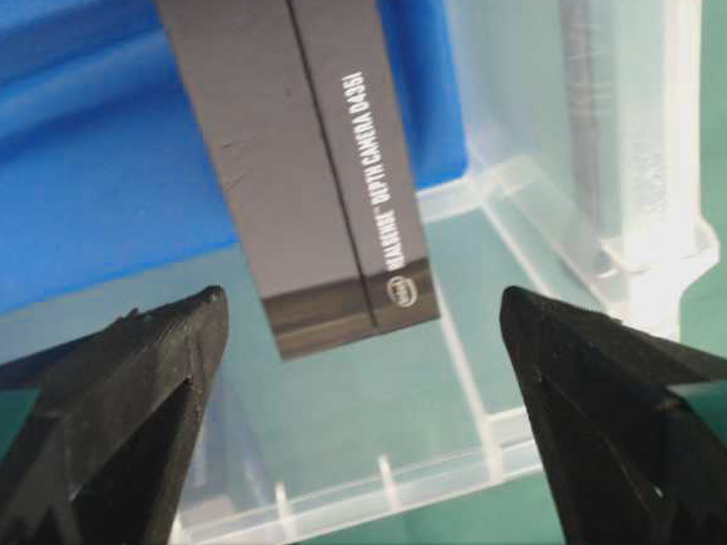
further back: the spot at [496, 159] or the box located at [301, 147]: The spot at [496, 159]
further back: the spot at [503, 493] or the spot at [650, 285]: The spot at [503, 493]
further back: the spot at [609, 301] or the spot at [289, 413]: The spot at [289, 413]
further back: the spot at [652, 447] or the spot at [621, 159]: The spot at [621, 159]
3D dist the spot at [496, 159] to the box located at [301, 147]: 4 inches
